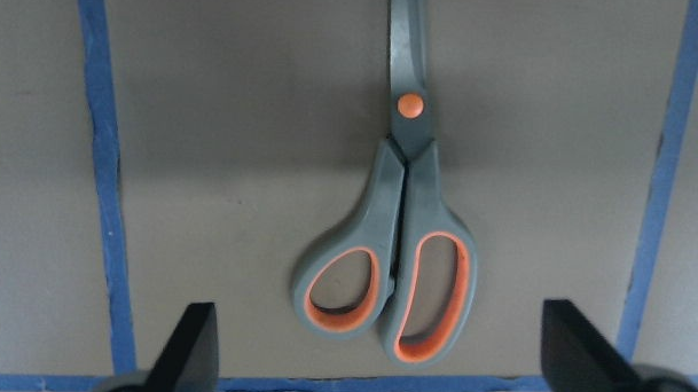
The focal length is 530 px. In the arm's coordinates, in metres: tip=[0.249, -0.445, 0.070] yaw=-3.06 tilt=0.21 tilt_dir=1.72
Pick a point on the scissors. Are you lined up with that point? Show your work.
Scissors: at (404, 213)
Going straight down, the gripper lands at: (361, 213)
Error right in the image ≈ 0.018 m
Error up in the image ≈ -0.001 m
Image right, in the arm's axes = (cos(yaw), sin(yaw)) = (cos(-3.06), sin(-3.06)) = (-0.997, -0.082)
Image up, in the arm's axes = (-sin(yaw), cos(yaw)) = (0.082, -0.997)
Move = error right · image right + error up · image up = 0.018 · (-0.997, -0.082) + (-0.001) · (0.082, -0.997) = (-0.018, 0.000) m
Goal = tip + move = (0.249, -0.445) + (-0.018, 0.000) = (0.231, -0.445) m
Length of the move = √((-0.018)² + 0.000²) = 0.018 m
Lined up (within 0.02 m)? 0.018 < 0.02, so yes
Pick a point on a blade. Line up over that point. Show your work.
Blade: at (414, 133)
Going straight down, the gripper lands at: (361, 213)
Error right in the image ≈ 0.021 m
Error up in the image ≈ 0.034 m
Image right, in the arm's axes = (cos(yaw), sin(yaw)) = (cos(-3.06), sin(-3.06)) = (-0.997, -0.082)
Image up, in the arm's axes = (-sin(yaw), cos(yaw)) = (0.082, -0.997)
Move = error right · image right + error up · image up = 0.021 · (-0.997, -0.082) + 0.034 · (0.082, -0.997) = (-0.018, -0.036) m
Goal = tip + move = (0.249, -0.445) + (-0.018, -0.036) = (0.231, -0.481) m
Length of the move = √((-0.018)² + (-0.036)²) = 0.040 m
Lined up already (within 0.02 m)? 0.040 ≥ 0.02, so no
